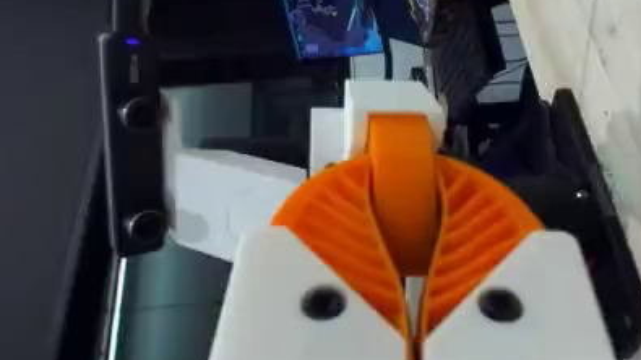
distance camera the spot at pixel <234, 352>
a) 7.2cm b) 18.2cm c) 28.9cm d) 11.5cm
d) 11.5cm
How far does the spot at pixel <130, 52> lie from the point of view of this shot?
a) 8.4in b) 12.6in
b) 12.6in
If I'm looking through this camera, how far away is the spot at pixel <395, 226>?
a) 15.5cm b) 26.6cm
a) 15.5cm
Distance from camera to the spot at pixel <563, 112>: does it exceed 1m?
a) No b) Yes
a) No
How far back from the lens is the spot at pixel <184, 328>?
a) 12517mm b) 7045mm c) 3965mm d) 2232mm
c) 3965mm
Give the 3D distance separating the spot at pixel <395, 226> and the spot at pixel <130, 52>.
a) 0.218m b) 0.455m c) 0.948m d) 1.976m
a) 0.218m
